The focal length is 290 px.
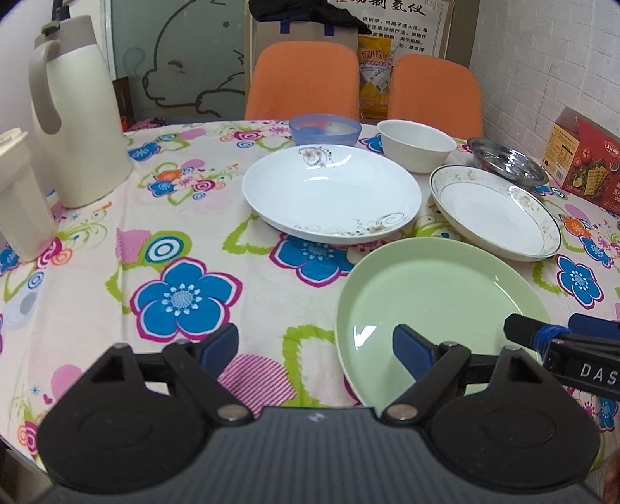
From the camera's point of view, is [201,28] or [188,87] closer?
[201,28]

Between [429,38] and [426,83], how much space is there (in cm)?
51.8

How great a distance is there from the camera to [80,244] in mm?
233

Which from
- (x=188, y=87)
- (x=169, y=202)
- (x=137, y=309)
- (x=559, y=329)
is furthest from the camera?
(x=188, y=87)

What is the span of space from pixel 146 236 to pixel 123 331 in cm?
11.0

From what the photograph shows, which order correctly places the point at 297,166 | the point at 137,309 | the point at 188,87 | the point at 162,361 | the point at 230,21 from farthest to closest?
the point at 188,87 → the point at 230,21 → the point at 297,166 → the point at 137,309 → the point at 162,361

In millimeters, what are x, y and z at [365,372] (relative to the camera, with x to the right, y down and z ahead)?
(28, 71, 168)

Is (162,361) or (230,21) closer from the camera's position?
(162,361)

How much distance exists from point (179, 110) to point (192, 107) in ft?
0.27

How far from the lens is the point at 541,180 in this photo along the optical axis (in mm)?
317

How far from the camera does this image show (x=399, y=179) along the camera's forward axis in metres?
0.30

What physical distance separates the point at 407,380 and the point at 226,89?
1537 mm

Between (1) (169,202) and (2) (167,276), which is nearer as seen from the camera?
(2) (167,276)

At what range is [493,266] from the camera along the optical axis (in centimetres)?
22.3

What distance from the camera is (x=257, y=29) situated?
34.45 inches

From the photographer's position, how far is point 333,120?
15.57 inches

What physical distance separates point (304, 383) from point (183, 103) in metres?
1.62

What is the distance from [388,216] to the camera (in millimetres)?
280

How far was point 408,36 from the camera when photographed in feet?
3.30

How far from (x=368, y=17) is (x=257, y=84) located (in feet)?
2.28

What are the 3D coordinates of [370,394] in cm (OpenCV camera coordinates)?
(3.0, 8.1, 15.7)

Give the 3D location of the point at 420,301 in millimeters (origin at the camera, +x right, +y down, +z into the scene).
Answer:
(77, 34, 212)

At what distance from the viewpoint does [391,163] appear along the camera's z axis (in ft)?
1.03
